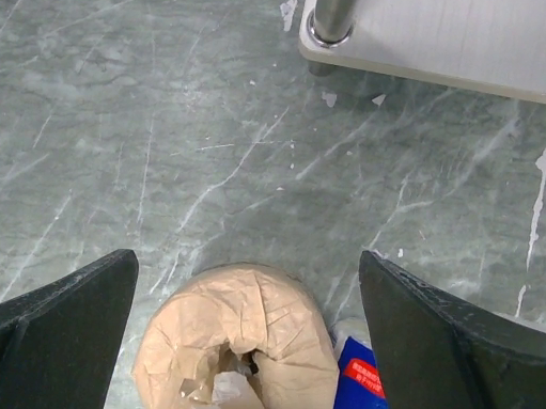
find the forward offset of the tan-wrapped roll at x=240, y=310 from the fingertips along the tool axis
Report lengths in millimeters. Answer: Close to 15 millimeters.
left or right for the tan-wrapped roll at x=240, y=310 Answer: It's left for the tan-wrapped roll at x=240, y=310.
